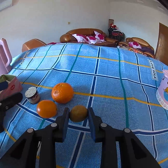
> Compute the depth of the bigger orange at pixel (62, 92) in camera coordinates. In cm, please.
That's 14.5 cm.
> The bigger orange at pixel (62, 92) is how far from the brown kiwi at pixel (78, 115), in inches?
Somewhere around 2.3 in.
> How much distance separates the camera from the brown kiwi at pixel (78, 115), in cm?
Estimated at 10.4 cm.
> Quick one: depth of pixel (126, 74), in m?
0.235 m from the camera.
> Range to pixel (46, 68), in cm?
27.0 cm, roughly.
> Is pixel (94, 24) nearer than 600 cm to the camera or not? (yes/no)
yes
